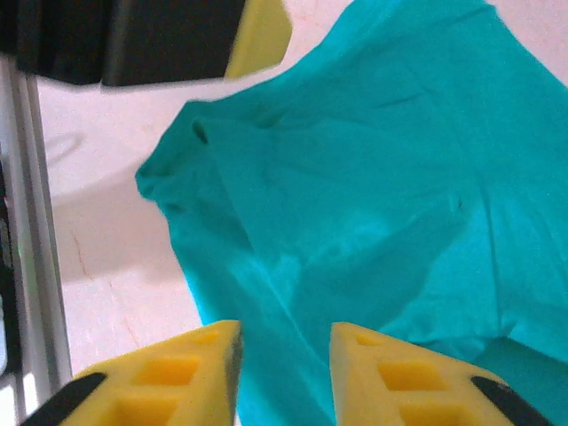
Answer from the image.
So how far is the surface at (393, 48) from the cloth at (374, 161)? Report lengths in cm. Somewhere around 7.8 cm.
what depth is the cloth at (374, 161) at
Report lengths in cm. 19.9 cm, roughly.
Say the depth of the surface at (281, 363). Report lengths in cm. The depth is 17.9 cm.
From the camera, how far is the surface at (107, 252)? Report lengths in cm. Looks like 24.2 cm.
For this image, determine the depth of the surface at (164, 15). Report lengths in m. Looks like 0.093 m.
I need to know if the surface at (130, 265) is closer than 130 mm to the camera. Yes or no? no
